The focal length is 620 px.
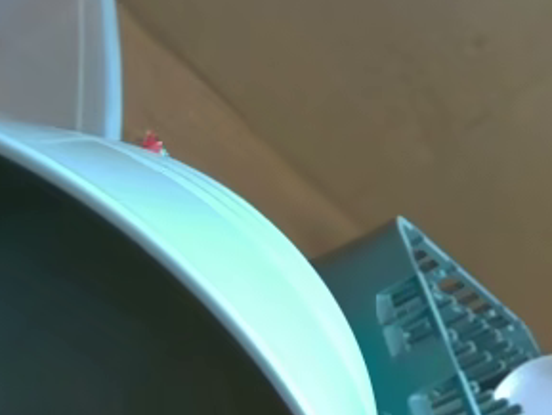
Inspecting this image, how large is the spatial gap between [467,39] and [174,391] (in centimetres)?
59.5

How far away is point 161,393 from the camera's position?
0.425 ft

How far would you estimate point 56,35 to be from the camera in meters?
0.312

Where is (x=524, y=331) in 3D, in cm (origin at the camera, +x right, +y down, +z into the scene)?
(37.9, 19.0, 89.5)

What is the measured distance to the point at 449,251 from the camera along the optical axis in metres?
0.876

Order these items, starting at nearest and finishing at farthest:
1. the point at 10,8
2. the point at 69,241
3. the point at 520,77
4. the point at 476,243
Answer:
the point at 69,241, the point at 10,8, the point at 520,77, the point at 476,243

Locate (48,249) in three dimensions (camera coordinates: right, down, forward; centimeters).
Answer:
(-4.1, 0.8, 12.1)

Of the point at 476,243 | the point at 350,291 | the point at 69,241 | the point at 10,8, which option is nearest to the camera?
the point at 69,241

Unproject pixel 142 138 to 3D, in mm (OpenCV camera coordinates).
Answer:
(-95, -50, 483)

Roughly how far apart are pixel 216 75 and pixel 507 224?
46.4cm

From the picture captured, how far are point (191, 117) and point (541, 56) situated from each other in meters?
0.386

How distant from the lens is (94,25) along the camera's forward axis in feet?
0.991

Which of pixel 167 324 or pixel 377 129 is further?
pixel 377 129

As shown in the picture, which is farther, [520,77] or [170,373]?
[520,77]

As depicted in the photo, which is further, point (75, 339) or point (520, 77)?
point (520, 77)

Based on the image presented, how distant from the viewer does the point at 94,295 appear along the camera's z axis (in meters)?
0.126

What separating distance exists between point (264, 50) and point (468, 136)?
10.69 inches

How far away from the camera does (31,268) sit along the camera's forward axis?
0.124 meters

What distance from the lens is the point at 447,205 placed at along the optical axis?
811 mm

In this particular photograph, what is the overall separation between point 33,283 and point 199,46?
0.523 meters

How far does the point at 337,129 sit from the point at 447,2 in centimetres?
18.0

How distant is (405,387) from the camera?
492mm

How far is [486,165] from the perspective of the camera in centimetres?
76.8
